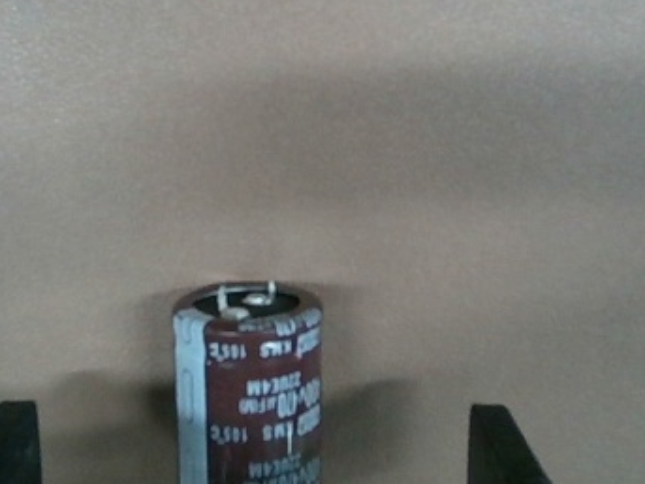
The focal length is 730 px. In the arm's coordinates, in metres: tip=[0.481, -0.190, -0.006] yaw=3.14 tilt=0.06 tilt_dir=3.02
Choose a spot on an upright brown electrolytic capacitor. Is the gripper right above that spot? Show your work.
Upright brown electrolytic capacitor: pixel (251, 415)
Where the gripper would land: (253, 444)
Gap right in the image ≈ 0.001 m
Gap up in the image ≈ 0.019 m
Image right, in the arm's axes = (cos(yaw), sin(yaw)) = (cos(3.14), sin(3.14)) = (-1.000, 0.002)
Image up, in the arm's axes = (-sin(yaw), cos(yaw)) = (-0.002, -1.000)
Move = gap right × image right + gap up × image up = 0.001 × (-1.000, 0.002) + 0.019 × (-0.002, -1.000) = (-0.001, -0.019) m
New position = tip + move = (0.481, -0.190) + (-0.001, -0.019) = (0.480, -0.209) m
Length of the move = √((-0.001)² + (-0.019)²) = 0.019 m
Lined up (within 0.02 m)? 0.019 < 0.02, so yes
